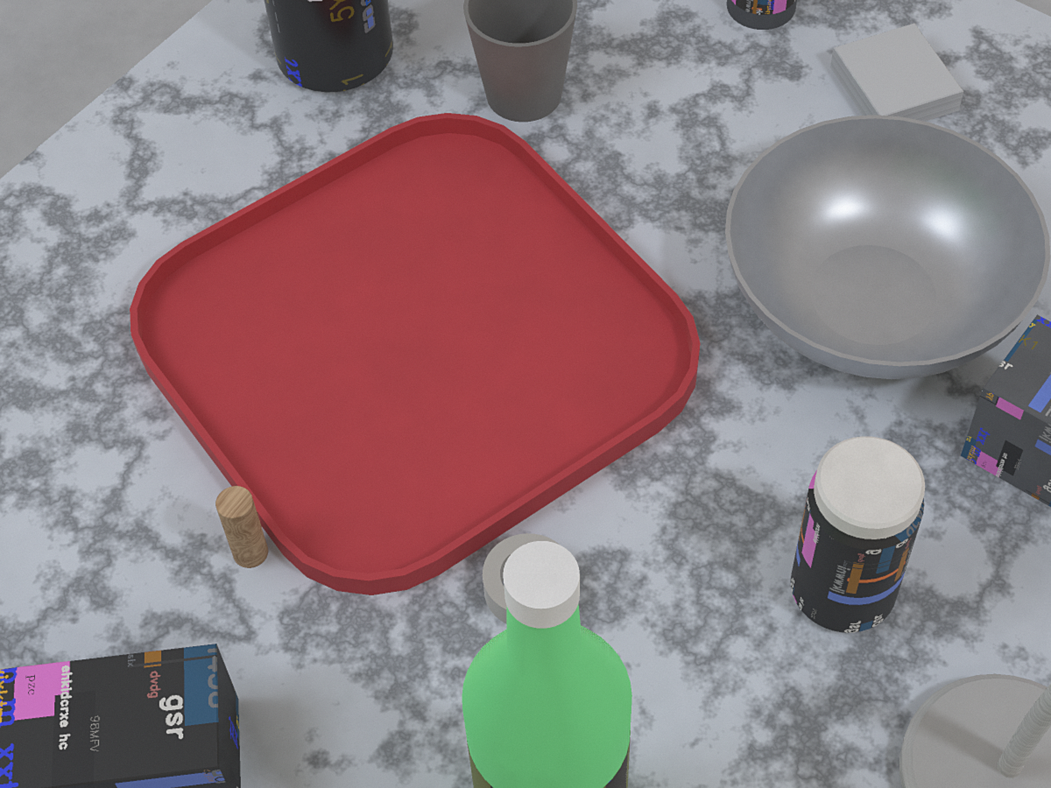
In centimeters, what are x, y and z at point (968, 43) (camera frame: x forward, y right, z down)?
(125.9, 31.6, -25.0)

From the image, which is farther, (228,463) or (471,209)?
(471,209)

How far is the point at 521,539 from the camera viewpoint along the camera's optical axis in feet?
3.356

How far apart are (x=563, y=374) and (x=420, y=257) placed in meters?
0.133

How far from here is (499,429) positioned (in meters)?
1.085

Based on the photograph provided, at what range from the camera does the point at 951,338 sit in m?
1.104

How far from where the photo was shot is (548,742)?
755 millimetres

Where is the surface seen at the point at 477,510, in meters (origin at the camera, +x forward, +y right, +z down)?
(1.053, -0.028, 0.070)

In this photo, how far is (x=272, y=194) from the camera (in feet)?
3.856

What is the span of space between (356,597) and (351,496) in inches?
2.64

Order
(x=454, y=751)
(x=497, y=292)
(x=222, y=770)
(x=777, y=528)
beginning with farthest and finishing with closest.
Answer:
(x=497, y=292)
(x=777, y=528)
(x=454, y=751)
(x=222, y=770)

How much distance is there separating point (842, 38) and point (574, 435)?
1.280ft

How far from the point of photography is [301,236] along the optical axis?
46.23 inches

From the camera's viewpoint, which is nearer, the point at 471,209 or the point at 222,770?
the point at 222,770

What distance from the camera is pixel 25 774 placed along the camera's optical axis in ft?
2.937

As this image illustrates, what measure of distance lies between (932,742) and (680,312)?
314 mm

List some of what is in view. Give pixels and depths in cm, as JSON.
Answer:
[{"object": "box", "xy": [897, 75], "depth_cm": 121.6}, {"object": "bottle", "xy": [546, 686], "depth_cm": 73.8}]

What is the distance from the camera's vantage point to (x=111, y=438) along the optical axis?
109.3 cm
